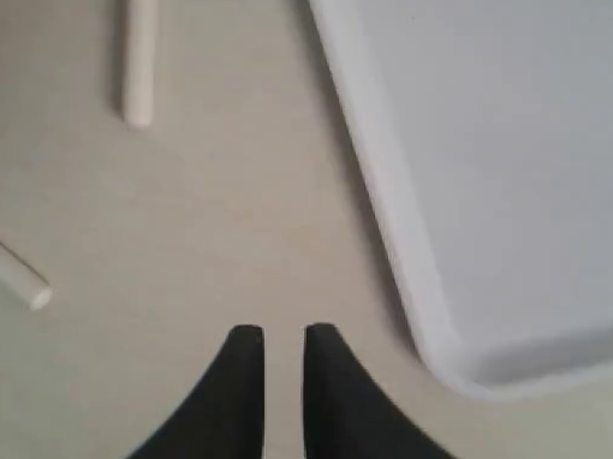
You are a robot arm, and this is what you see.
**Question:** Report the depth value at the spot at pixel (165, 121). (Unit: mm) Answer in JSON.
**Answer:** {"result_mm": 287}

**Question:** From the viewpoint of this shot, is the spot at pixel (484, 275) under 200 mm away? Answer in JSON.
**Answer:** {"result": false}

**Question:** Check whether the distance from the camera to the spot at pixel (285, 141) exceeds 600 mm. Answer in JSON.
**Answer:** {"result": false}

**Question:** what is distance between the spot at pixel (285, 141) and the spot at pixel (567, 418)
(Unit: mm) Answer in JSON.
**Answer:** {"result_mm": 177}

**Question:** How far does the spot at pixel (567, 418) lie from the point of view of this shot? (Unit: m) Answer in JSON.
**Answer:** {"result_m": 0.273}

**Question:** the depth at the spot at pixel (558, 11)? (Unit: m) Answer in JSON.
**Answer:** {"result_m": 0.255}

